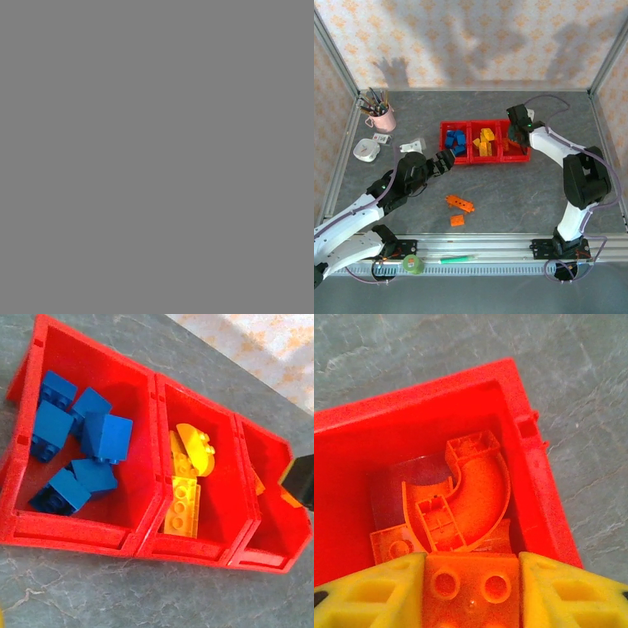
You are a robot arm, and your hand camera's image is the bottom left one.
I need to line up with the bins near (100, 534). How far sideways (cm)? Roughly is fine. Left: 5 cm.
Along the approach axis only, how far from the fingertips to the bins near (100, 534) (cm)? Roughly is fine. 15 cm.
